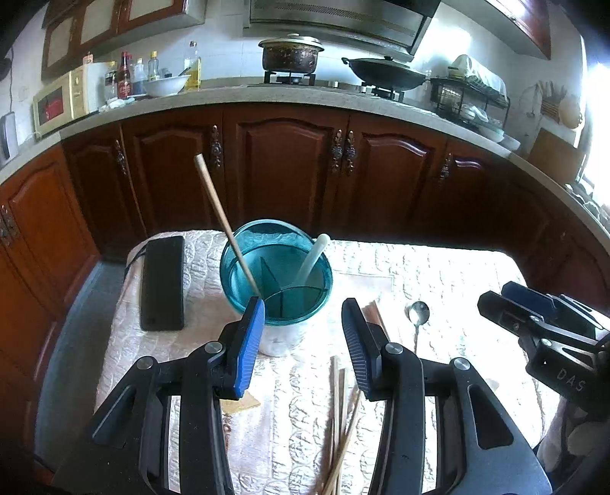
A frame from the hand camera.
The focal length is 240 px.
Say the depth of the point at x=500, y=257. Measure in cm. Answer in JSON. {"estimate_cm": 41.7}
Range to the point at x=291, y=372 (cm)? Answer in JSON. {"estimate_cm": 27.4}
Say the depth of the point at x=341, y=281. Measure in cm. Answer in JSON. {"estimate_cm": 38.0}
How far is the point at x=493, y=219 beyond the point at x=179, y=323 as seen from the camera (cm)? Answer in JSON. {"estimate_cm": 57.3}
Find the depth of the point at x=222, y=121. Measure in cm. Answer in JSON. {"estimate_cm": 62.8}
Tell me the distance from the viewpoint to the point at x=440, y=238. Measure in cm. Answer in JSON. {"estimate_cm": 99.7}
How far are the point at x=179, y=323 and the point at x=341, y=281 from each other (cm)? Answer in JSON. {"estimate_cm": 26.3}
